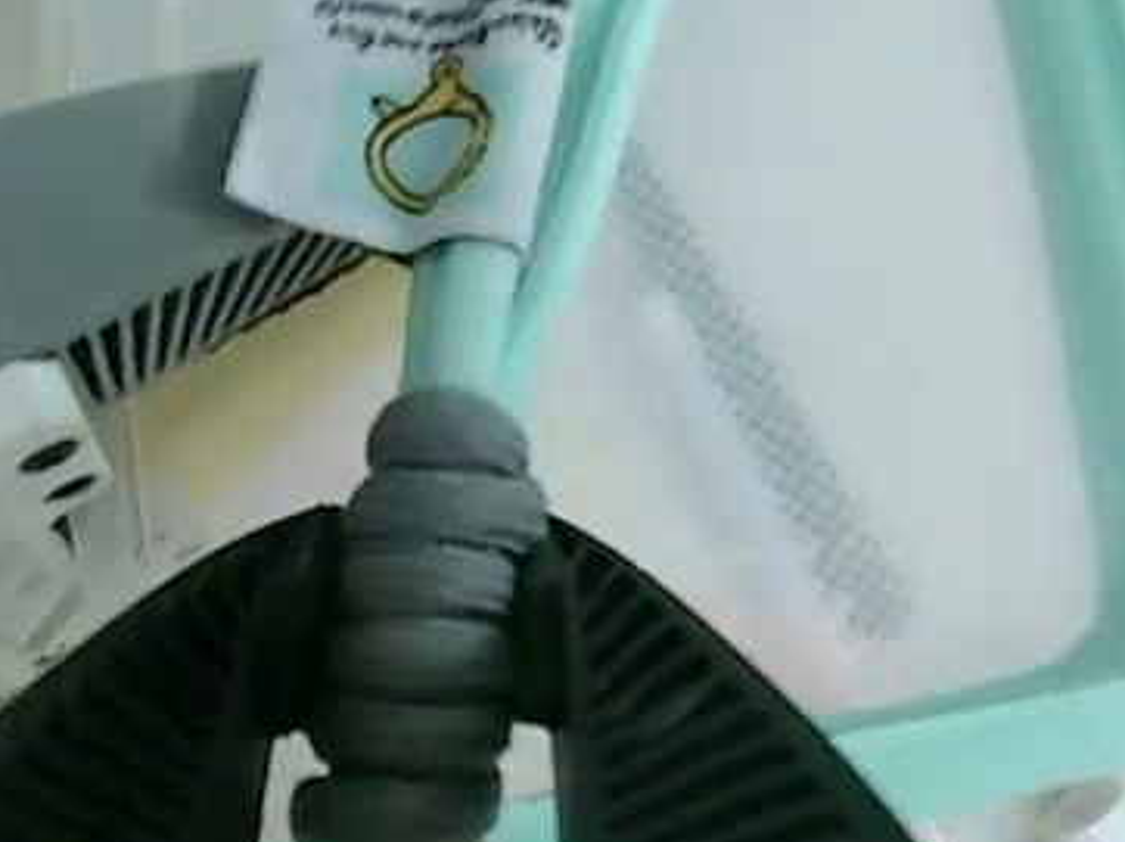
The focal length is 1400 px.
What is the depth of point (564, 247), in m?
0.146
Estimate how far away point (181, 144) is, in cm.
15.0
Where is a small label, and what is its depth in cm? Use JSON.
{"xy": [399, 116], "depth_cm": 14.3}
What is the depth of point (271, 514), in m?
0.299
